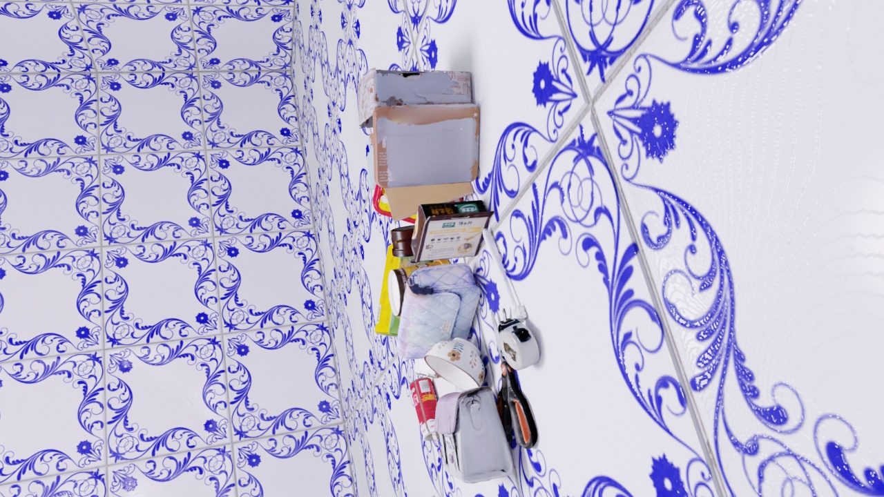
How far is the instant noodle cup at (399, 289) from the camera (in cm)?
126.8
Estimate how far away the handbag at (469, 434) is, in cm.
108.0
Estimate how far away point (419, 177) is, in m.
1.148
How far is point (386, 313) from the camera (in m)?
1.362
